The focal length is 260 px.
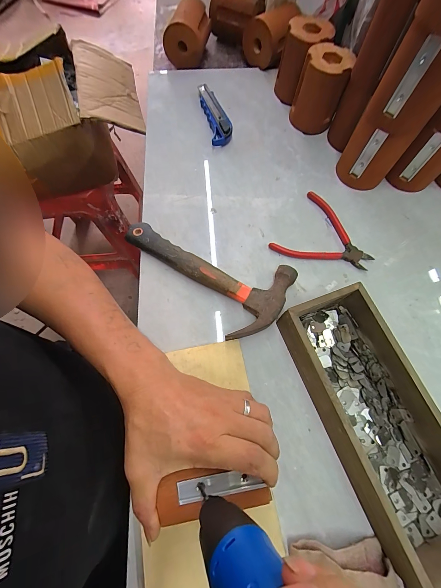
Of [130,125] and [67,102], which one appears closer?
[67,102]

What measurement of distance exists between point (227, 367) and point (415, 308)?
279mm

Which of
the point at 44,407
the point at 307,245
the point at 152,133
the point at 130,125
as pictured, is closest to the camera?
the point at 44,407

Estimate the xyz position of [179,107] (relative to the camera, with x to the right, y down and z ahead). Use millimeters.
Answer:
(-81, -367, 515)

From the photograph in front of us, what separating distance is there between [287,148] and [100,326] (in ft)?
1.41

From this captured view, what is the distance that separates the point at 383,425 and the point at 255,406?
0.17m

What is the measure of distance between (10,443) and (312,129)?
59.7 cm

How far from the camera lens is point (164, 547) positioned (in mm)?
280

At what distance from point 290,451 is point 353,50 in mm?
600

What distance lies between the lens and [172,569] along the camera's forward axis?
0.27m

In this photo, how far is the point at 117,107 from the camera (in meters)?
0.65

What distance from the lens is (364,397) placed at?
1.041 feet

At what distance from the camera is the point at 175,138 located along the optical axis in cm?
47.9

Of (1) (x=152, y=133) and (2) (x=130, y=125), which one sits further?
(2) (x=130, y=125)

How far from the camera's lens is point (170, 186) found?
441 mm

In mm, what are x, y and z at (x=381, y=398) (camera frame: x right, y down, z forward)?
(193, 126, 316)

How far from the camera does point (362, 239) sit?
1.322ft

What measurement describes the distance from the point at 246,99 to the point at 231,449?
2.007 feet

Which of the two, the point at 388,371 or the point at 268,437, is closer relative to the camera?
the point at 268,437

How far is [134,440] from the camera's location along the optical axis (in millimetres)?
218

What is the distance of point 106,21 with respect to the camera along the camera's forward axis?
1.85 m

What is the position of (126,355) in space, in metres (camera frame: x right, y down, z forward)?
(-0.085, 0.056, 0.239)

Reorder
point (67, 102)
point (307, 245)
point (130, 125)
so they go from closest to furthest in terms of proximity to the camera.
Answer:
point (307, 245)
point (67, 102)
point (130, 125)
